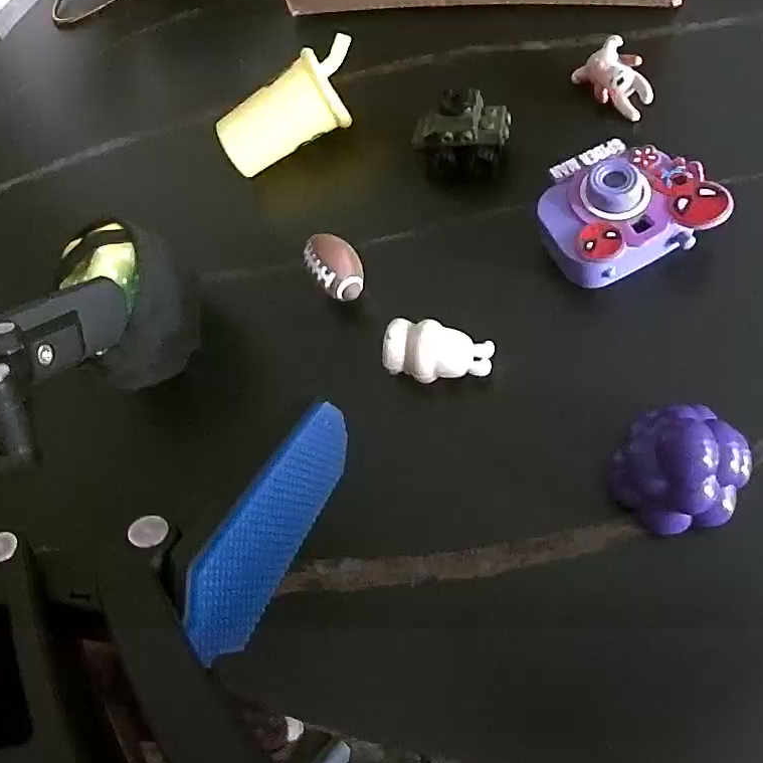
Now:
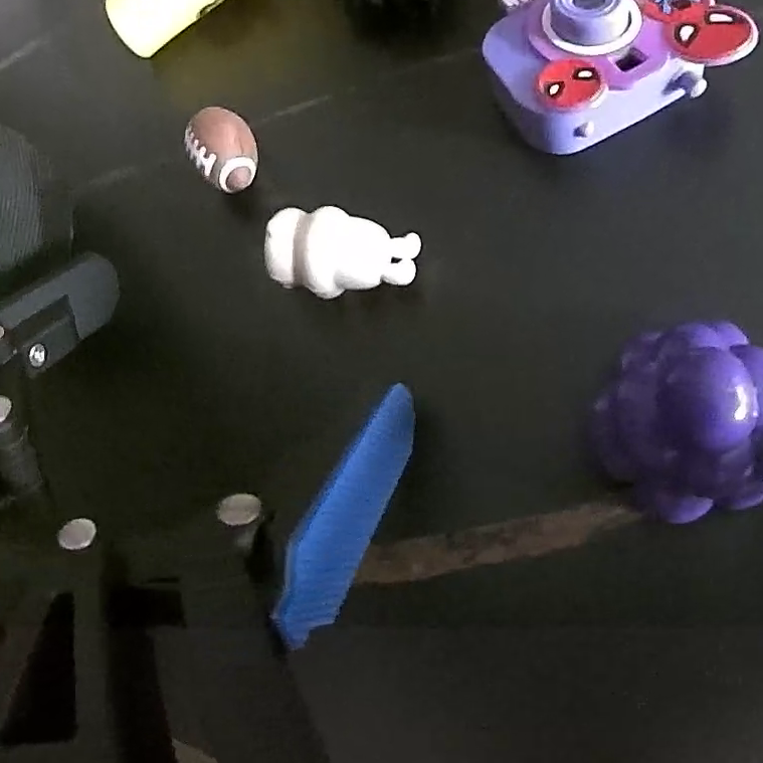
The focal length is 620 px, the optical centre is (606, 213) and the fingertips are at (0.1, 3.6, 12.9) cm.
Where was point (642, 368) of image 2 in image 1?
[645, 433]
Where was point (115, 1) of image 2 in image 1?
[225, 129]
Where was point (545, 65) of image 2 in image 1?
[583, 227]
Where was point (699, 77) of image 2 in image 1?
[690, 236]
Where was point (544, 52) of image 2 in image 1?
[582, 217]
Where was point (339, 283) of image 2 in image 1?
[436, 373]
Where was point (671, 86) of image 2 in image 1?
[670, 241]
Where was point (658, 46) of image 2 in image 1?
[662, 214]
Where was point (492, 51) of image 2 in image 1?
[544, 212]
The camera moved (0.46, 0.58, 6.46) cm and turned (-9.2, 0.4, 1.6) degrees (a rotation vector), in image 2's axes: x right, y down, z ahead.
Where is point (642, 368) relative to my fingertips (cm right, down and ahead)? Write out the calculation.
Same point in image 1: (645, 433)
Lens distortion: too large to triangulate
Depth ≈ 10.6 cm
Right of the camera = (x - centre x) × depth / focal length = (642 - 606) × 10.6 / 620 = 0.6 cm
Down from the camera = (y - centre y) × depth / focal length = (368 - 213) × 10.6 / 620 = 2.6 cm
From the fingertips = (right, down, depth) - fingertips = (0.6, 2.6, 10.6) - (0.1, 3.6, 12.9) = (0.5, -1.0, -2.3) cm
Between the fingers? maybe
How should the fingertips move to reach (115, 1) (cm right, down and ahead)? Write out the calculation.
Same point in image 1: (225, 129)
Lens distortion: too large to triangulate
Depth ≈ 15.9 cm
Right of the camera ≈ -17.5 cm
Down from the camera ≈ -7.6 cm
From the fingertips = (right, down, depth) - fingertips = (-17.5, -7.6, 15.9) - (0.1, 3.6, 12.9) = (-17.6, -11.2, 3.0) cm
Between the fingers? no
